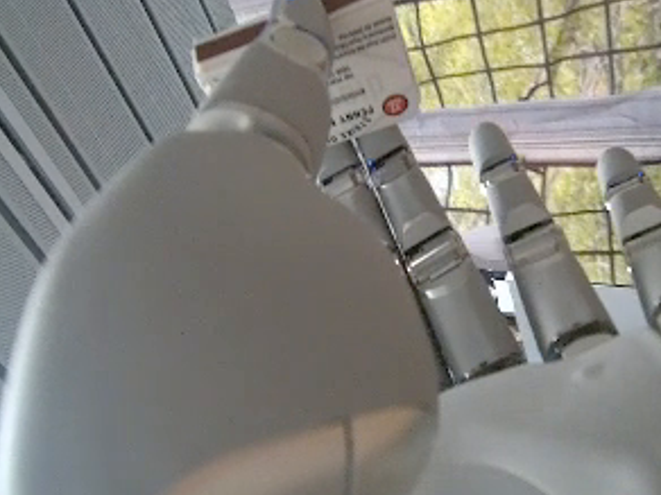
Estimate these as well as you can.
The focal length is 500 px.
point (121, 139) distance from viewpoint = 1.47 meters
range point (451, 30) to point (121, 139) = 1.12 meters
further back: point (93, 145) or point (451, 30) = point (93, 145)
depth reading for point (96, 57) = 1.42 meters
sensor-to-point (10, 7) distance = 1.27 meters
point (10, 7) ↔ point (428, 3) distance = 1.09 meters
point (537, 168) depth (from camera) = 0.63 meters
